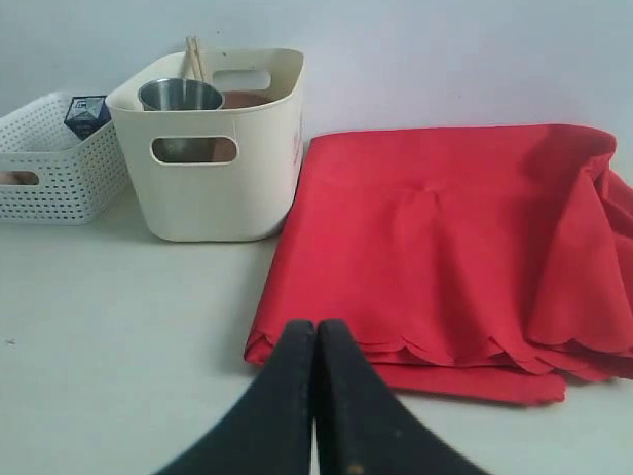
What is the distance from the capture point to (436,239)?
18.81 inches

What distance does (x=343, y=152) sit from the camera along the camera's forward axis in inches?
24.63

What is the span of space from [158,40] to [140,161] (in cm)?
26.4

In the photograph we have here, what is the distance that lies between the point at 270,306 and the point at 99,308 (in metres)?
0.16

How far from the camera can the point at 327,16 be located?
601mm

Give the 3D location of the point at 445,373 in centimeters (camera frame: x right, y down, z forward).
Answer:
(8.7, 9.2, 35.0)

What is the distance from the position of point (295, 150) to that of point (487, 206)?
0.21 m

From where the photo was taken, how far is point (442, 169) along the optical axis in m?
0.60

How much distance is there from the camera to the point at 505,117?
0.64 metres

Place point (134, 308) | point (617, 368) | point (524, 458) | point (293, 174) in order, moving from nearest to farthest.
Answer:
point (524, 458) < point (617, 368) < point (134, 308) < point (293, 174)

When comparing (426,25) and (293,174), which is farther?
(426,25)

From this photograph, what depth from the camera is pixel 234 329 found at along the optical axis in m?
0.41

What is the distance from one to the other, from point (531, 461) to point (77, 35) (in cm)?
68.5

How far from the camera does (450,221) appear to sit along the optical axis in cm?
50.2

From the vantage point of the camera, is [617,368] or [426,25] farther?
[426,25]

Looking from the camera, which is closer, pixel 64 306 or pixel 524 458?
pixel 524 458

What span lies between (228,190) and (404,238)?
0.17 meters

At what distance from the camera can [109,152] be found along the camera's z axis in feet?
1.92

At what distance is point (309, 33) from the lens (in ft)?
2.02

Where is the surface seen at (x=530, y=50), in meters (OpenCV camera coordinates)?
(0.252, -0.219, 0.594)

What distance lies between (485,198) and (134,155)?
0.36 m

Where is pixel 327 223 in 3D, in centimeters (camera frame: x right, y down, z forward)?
(1.1, -1.4, 49.3)

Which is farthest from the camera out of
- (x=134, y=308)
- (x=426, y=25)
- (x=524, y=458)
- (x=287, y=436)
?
(x=426, y=25)
